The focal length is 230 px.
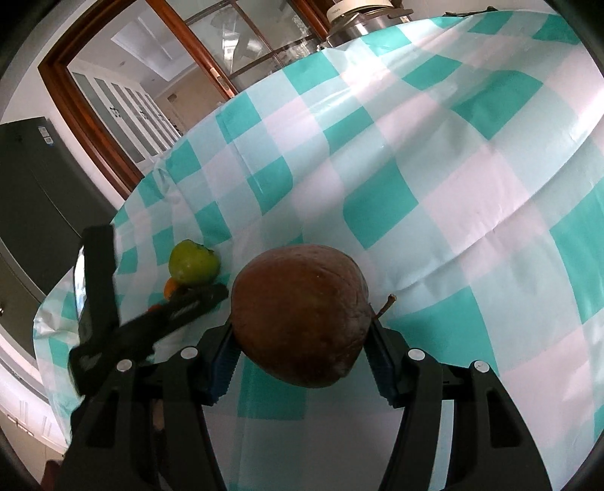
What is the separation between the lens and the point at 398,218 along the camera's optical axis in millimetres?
134

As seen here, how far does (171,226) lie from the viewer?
0.328 metres

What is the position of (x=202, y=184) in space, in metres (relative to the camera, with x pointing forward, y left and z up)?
(0.290, 0.139, 0.094)

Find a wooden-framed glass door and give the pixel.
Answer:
[113,94]

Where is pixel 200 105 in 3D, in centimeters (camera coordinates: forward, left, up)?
(309.9, 175.6, 248.2)

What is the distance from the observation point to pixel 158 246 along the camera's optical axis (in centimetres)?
33.7

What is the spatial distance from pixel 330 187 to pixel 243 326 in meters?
0.154

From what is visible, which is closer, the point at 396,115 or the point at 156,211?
the point at 396,115

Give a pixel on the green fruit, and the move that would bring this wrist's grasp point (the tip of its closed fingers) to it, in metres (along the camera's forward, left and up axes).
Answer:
(193, 262), offset (0.122, 0.130, 0.025)

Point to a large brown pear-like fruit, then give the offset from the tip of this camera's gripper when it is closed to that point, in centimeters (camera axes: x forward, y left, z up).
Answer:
(302, 317), offset (-5.3, 0.2, 1.5)

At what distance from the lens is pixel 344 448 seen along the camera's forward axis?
0.088 m

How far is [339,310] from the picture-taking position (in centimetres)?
7.9

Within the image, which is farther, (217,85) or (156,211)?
(217,85)

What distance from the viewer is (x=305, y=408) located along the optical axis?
4.55 inches

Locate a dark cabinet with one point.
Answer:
(34, 196)

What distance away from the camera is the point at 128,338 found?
9.8 centimetres

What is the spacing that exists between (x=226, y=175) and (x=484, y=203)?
0.279m

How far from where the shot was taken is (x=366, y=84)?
204 mm

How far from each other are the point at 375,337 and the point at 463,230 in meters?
0.075

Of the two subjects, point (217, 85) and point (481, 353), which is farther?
point (217, 85)

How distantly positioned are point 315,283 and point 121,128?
1.942 m
